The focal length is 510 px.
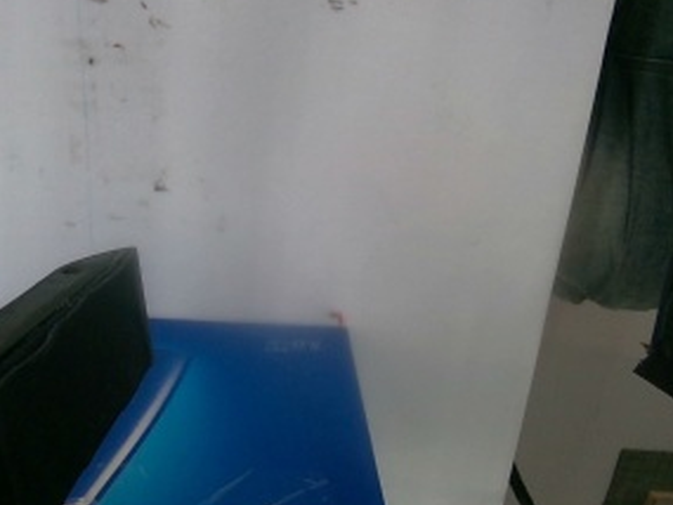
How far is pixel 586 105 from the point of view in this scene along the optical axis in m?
0.310

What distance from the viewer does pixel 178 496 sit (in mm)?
186

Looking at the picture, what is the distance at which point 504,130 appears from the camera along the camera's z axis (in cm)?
31.1

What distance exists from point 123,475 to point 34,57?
22.3cm

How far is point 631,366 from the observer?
115.0cm

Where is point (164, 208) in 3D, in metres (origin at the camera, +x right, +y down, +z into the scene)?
(-0.103, -0.026, 0.308)

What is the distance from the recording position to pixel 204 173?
11.95 inches

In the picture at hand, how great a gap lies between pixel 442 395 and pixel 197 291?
0.606 feet

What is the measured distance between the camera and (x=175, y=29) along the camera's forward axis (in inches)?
10.99

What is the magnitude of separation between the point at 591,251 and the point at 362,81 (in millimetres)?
285

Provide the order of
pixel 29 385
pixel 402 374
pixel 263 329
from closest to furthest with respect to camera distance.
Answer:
pixel 29 385
pixel 263 329
pixel 402 374

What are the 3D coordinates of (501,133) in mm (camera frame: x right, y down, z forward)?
(101, -73, 311)

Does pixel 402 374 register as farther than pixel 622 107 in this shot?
No

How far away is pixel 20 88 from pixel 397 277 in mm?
244

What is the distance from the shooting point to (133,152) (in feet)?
0.973

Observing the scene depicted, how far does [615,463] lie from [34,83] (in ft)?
4.635

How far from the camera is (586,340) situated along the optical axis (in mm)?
1120

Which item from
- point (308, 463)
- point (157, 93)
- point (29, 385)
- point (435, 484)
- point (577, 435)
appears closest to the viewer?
point (29, 385)

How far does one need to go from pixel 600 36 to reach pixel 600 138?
17.6cm

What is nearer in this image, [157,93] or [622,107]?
[157,93]

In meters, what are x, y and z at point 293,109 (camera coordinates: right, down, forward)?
(-0.024, -0.083, 0.297)

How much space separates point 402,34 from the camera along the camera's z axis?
0.950ft

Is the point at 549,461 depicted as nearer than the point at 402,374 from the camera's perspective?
No
